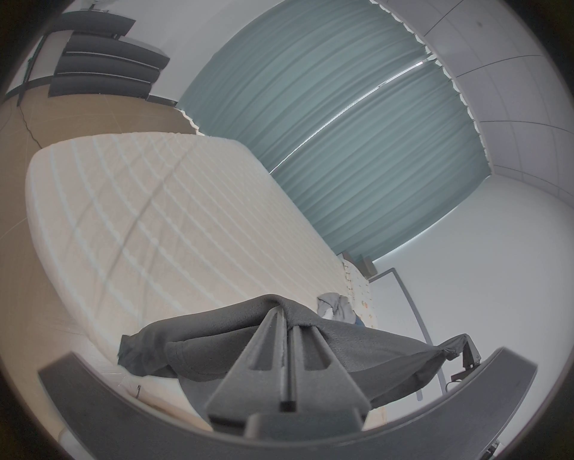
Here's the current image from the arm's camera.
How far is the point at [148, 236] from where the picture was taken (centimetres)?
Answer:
30.4cm or so.
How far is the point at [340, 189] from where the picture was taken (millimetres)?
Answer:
Close to 1599mm.
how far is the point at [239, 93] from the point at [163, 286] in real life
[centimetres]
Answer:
About 196.3cm, straight-line.
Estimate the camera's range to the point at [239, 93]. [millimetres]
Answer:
Depth: 1336mm.
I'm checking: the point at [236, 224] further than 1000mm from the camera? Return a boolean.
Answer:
False
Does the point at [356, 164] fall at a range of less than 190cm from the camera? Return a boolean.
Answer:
True
